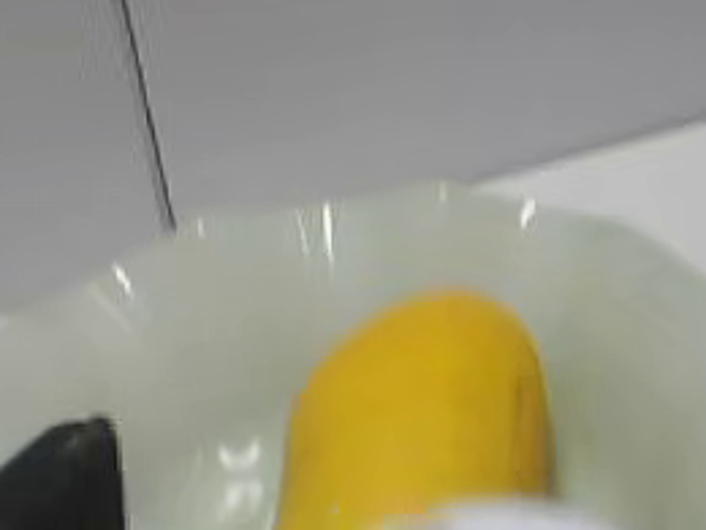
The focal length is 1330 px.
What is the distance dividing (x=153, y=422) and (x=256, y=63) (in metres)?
0.148

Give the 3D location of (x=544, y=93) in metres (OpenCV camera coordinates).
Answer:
(0.074, -0.066, 0.508)

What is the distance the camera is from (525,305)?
37.0 centimetres

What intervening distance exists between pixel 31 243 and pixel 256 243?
120 mm

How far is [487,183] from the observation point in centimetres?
51.4

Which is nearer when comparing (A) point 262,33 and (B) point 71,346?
(B) point 71,346

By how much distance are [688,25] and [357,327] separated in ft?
0.703

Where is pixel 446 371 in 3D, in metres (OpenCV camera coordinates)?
(0.023, 0.026, 0.325)

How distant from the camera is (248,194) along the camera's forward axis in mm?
490

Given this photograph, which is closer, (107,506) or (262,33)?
(107,506)

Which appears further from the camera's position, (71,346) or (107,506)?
(71,346)

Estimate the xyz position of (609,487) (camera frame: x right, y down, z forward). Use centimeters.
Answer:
(6.5, 5.6, 34.2)

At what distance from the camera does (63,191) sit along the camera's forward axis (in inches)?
18.53

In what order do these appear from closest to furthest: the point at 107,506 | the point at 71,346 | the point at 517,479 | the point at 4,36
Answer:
the point at 107,506, the point at 517,479, the point at 71,346, the point at 4,36

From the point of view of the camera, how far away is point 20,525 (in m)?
0.099

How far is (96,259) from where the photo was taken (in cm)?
48.7

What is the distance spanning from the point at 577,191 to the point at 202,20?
0.152 meters

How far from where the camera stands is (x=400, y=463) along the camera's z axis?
30.4cm

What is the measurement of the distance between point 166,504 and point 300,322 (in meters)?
0.062

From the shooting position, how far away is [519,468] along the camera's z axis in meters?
0.317

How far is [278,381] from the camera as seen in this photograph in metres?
0.388

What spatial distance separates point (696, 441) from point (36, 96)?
251mm

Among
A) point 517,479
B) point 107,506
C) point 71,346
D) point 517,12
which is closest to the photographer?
point 107,506
